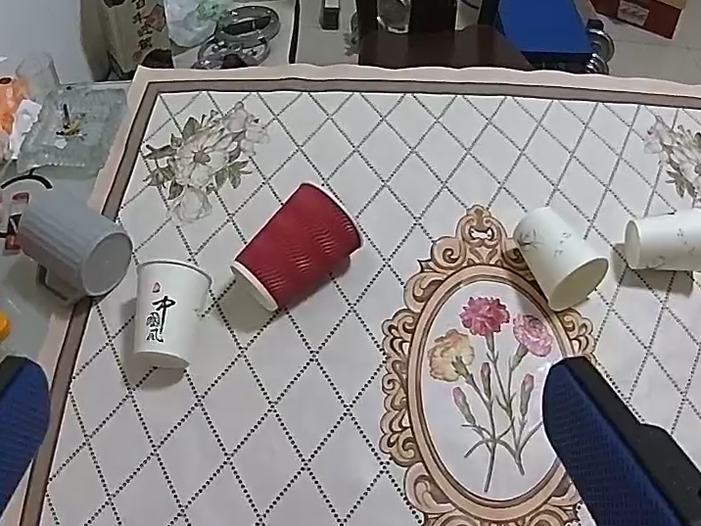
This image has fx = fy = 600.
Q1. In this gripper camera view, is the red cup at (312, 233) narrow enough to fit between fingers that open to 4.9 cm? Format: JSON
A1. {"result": false}

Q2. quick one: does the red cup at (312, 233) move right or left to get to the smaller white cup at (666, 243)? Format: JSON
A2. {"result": "right"}

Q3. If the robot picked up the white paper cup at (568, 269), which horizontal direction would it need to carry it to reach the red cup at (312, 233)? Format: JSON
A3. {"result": "left"}

